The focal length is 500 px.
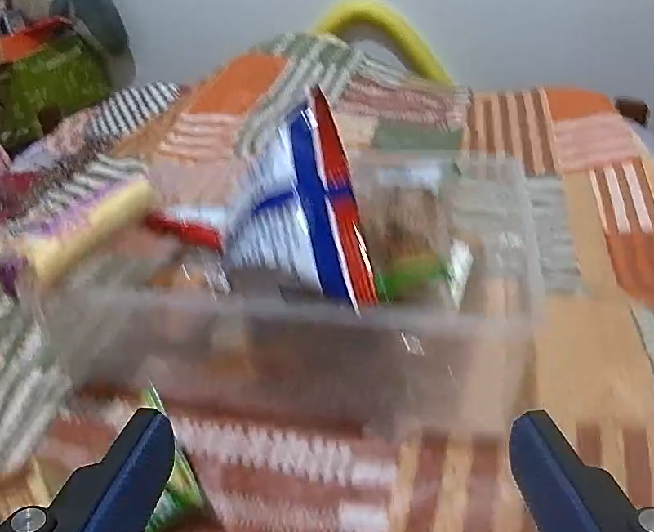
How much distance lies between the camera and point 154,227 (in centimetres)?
28.4

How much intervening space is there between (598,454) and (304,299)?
0.473 feet

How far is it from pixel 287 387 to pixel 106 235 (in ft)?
0.406

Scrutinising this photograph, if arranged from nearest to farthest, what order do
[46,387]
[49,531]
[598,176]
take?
[49,531], [46,387], [598,176]

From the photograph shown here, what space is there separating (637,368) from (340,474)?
15.5cm

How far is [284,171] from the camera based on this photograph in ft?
0.648

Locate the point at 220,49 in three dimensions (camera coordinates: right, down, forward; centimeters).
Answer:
(-36.4, -73.8, 158.2)

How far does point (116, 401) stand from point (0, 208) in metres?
0.901

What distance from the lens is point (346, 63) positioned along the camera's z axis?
809 mm

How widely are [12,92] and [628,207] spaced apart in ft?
5.428

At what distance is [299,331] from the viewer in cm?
19.6

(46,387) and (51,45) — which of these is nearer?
(46,387)

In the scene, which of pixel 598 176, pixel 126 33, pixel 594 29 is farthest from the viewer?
pixel 126 33

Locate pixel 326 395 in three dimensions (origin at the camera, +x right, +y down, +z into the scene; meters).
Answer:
(0.000, 0.058, 0.220)

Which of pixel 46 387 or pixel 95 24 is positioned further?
pixel 95 24

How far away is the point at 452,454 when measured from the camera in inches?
8.09

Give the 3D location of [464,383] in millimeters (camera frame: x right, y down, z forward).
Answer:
(55, 46, 191)

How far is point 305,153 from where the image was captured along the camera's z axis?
0.647 feet

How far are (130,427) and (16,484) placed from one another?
116mm

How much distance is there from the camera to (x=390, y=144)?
58.4 centimetres

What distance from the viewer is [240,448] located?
226 millimetres

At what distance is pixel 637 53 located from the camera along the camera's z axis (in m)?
1.226

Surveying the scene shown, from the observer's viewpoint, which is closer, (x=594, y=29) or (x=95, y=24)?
(x=594, y=29)
